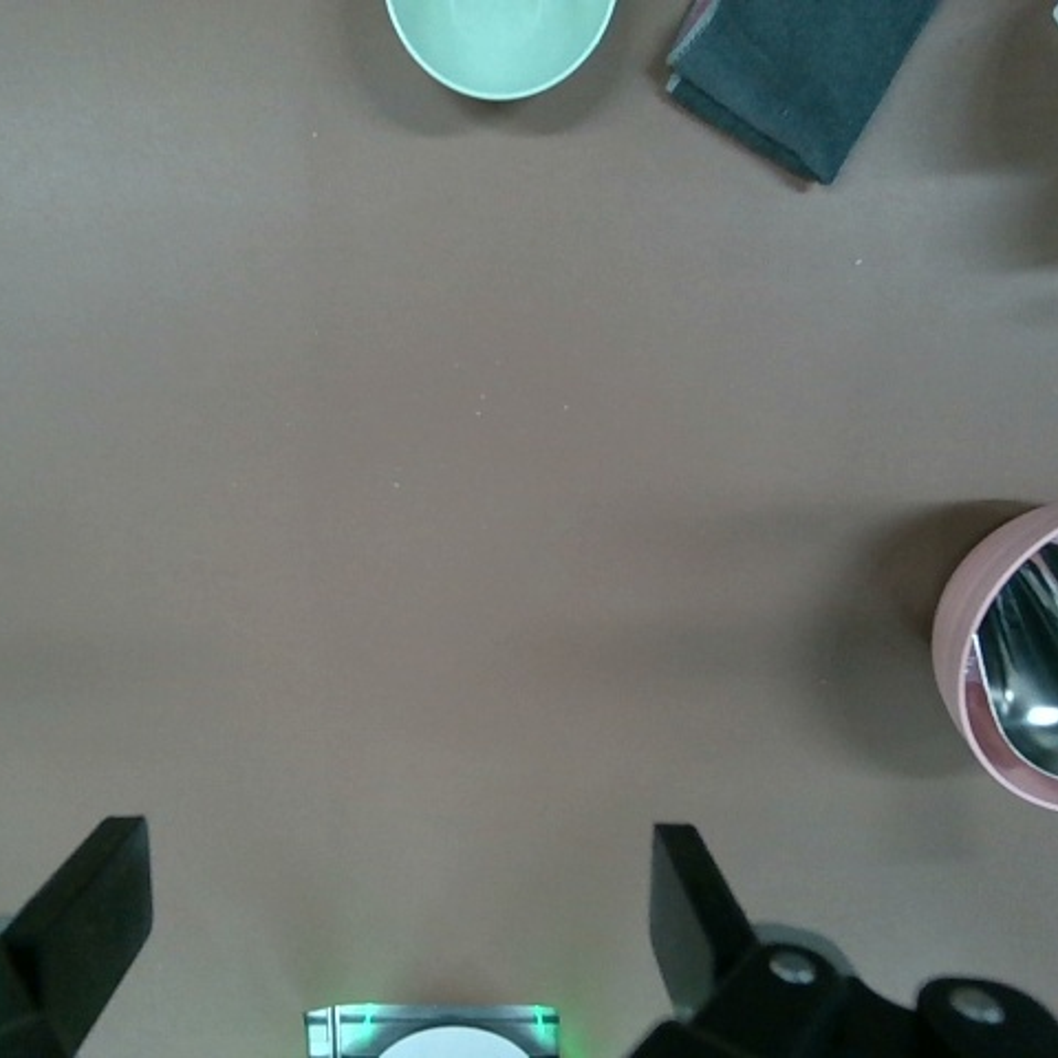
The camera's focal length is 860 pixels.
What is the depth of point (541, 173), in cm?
50.0
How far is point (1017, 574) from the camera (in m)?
0.515
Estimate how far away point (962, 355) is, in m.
0.527
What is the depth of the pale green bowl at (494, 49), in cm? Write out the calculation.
Real size: about 9.6 cm
Edges: (408, 50), (594, 50)
Apparent size = 594 - 408 = 186 px
Distance from the camera = focal length * real size / apparent size = 860 * 9.6 / 186 = 44.4 cm
